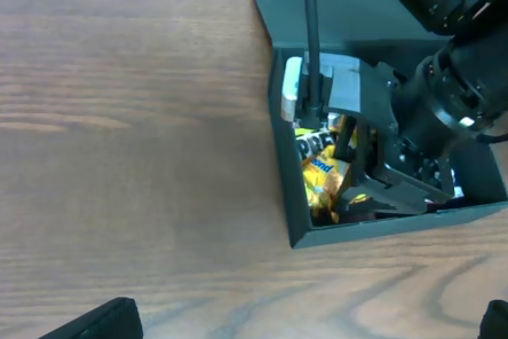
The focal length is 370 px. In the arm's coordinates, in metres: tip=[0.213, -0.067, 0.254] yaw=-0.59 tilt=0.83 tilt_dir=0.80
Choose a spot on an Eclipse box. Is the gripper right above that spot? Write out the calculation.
Eclipse box: pixel (371, 31)
Going straight down, the gripper lands at: (249, 324)
Gap right in the picture ≈ 0.106 m
Gap up in the picture ≈ 0.290 m
Picture right, in the arm's axes = (cos(yaw), sin(yaw)) = (cos(-0.59), sin(-0.59)) = (0.831, -0.556)
Picture up, in the arm's axes = (-sin(yaw), cos(yaw)) = (0.556, 0.831)
Move = gap right * picture right + gap up * picture up = 0.106 * (0.831, -0.556) + 0.290 * (0.556, 0.831) = (0.249, 0.182) m
Target = tip + move = (0.213, -0.067) + (0.249, 0.182) = (0.462, 0.115) m
Length of the move = sqrt(0.249^2 + 0.182^2) = 0.308 m
Lined up (within 0.02 m)? 0.308 >= 0.02, so no
